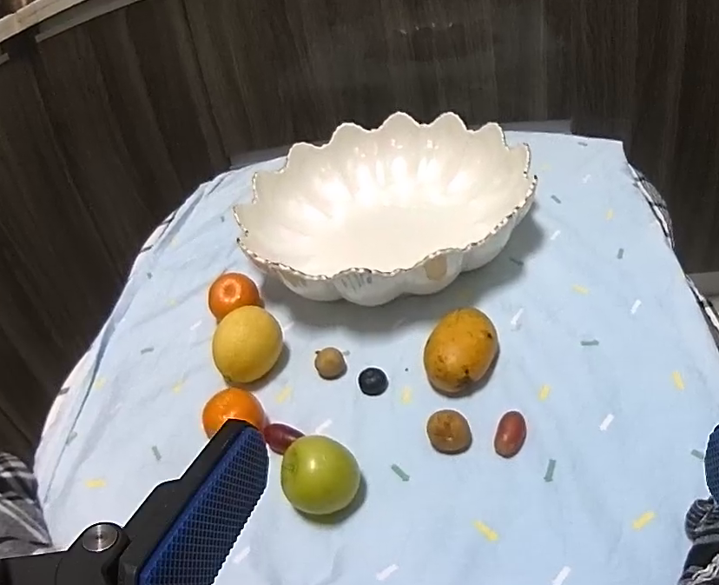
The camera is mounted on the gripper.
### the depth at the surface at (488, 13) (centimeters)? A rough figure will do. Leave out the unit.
68

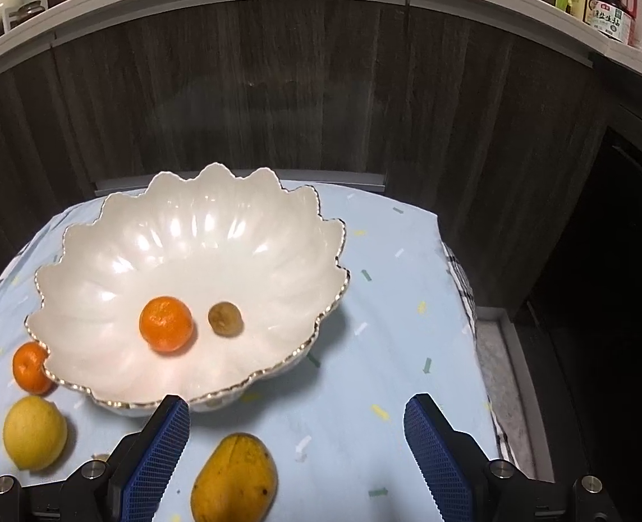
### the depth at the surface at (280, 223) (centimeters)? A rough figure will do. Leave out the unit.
35

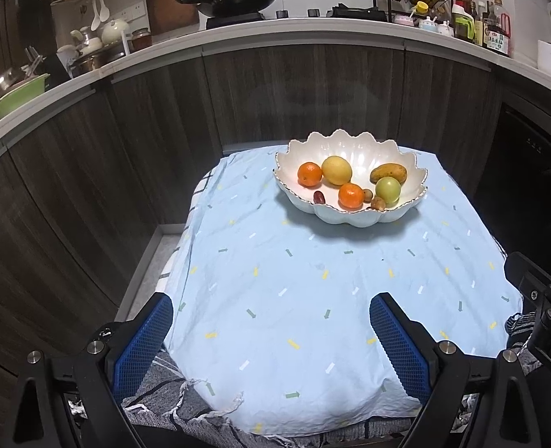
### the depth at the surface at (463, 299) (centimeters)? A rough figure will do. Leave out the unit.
27

